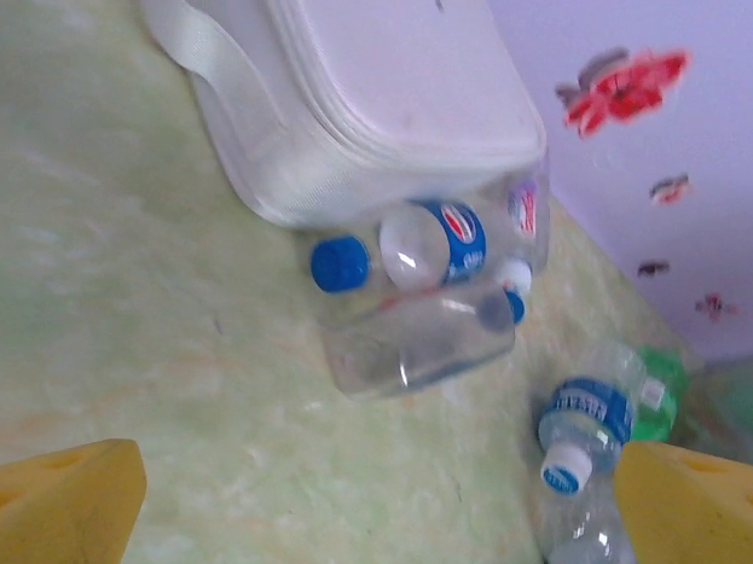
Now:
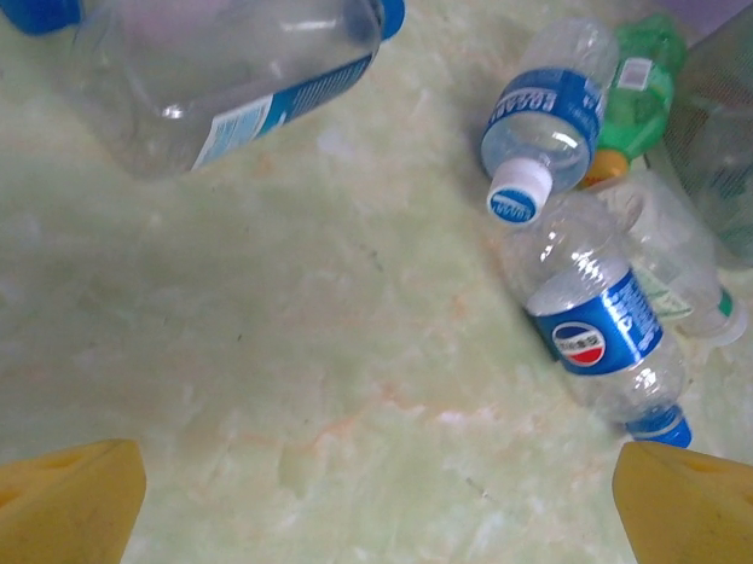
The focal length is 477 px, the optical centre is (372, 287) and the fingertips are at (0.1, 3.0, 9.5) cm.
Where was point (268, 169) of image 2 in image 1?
[411, 402]
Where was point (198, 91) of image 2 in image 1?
[425, 359]
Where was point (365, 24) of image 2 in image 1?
[505, 321]
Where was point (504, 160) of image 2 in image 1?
[558, 441]
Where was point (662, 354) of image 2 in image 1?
out of view
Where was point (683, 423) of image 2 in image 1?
out of view
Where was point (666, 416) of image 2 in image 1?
out of view
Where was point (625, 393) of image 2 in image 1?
out of view
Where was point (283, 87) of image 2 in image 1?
[456, 359]
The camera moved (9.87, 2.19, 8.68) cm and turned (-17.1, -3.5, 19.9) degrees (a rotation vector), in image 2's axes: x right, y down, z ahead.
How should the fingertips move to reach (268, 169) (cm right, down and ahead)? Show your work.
Match in image 1: (411, 402)
Lens distortion: small
Without the rotation = (411, 402) rotated by (17.1, 3.5, -19.9) degrees = (451, 236)
Shift in x = 451 - 268 = 183 px
Pixels from centre = 451 - 372 = 79 px
Depth = (focal length × move right - pixels from centre × move ahead) / shift = (477 × 9.87 - 79 × 8.68) / 183 = (4707.99 - 685.72) / 183 = 4022.27 / 183 = 22.0 cm
Right of the camera = (x - centre x) × depth / focal length = (268 - 372) × 22.0 / 477 = -4.8 cm
Down from the camera = (y - centre y) × depth / focal length = (169 - 287) × 22.0 / 477 = -5.4 cm
Offset = (right, down, depth) - fingertips = (-4.8, -5.4, 22.0) - (0.1, 3.0, 9.5) = (-4.9, -8.4, 12.5) cm
Between the fingers? no
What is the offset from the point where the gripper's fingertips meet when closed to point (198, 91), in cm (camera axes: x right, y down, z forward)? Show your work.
Match in image 1: (425, 359)
Lens distortion: small
Without the rotation = (425, 359) rotated by (17.1, 3.5, -19.9) degrees = (452, 190)
Shift in x = 452 - 198 = 254 px
Pixels from centre = 452 - 372 = 80 px
Depth = (focal length × move right - pixels from centre × move ahead) / shift = (477 × 9.87 - 80 × 8.68) / 254 = (4707.99 - 694.4) / 254 = 4013.59 / 254 = 15.8 cm
Right of the camera = (x - centre x) × depth / focal length = (198 - 372) × 15.8 / 477 = -5.8 cm
Down from the camera = (y - centre y) × depth / focal length = (91 - 287) × 15.8 / 477 = -6.5 cm
Offset = (right, down, depth) - fingertips = (-5.8, -6.5, 15.8) - (0.1, 3.0, 9.5) = (-5.9, -9.5, 6.3) cm
Between the fingers? no
